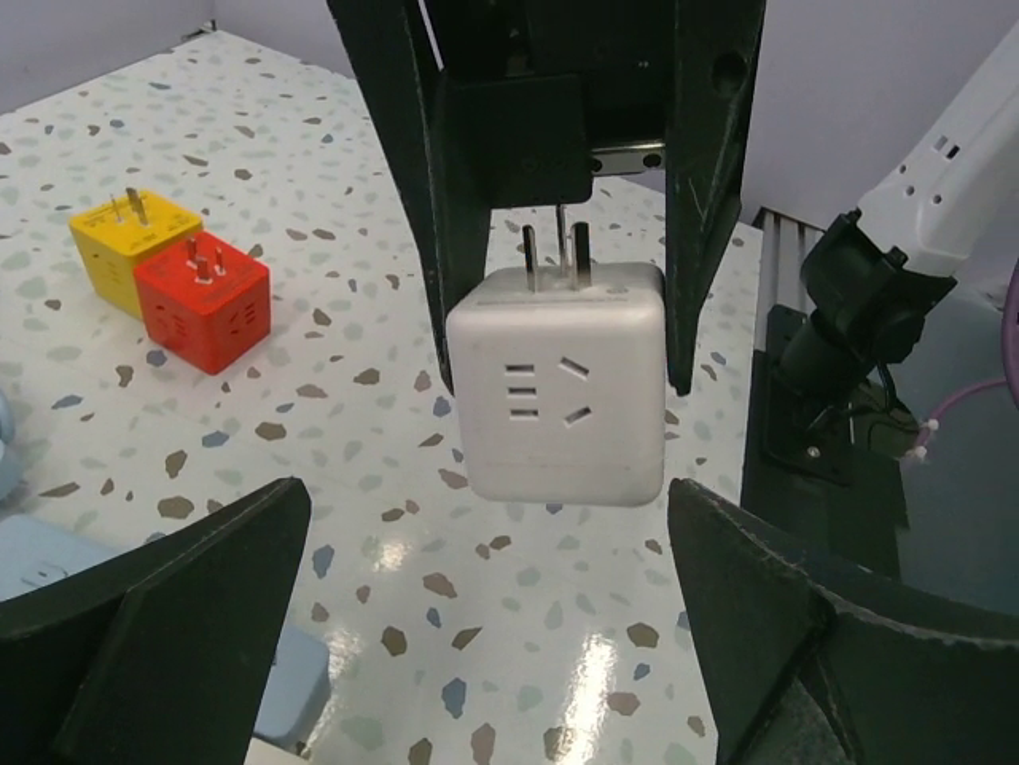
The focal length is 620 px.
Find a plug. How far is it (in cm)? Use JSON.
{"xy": [558, 349], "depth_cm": 15.5}
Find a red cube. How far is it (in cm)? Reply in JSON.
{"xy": [203, 294], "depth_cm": 38.0}
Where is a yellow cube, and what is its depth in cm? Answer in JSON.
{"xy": [118, 235], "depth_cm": 39.7}
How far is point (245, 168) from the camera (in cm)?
57.9
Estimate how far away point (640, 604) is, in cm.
36.9
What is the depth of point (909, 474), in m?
0.484
